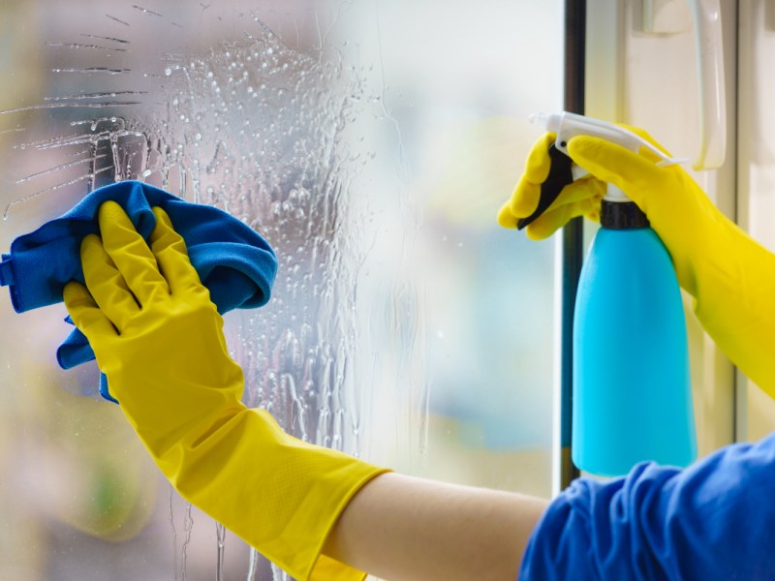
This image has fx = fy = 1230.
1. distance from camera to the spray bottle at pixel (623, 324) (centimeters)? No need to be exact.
Roughly 84 centimeters from the viewpoint.
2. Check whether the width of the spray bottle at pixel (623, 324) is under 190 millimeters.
yes
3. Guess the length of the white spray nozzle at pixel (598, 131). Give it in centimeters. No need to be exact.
It's about 11 centimeters long.
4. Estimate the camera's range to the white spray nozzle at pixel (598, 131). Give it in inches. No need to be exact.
About 33 inches from the camera.
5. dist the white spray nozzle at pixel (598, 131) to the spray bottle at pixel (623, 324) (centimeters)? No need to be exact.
It comes to 13 centimeters.
